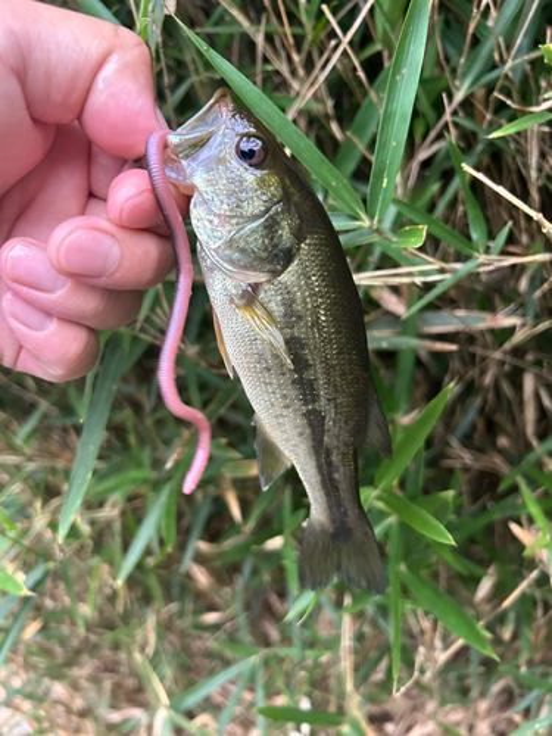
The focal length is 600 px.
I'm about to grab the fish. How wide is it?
41 millimeters.
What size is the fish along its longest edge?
149 millimeters.
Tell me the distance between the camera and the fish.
170 millimeters.
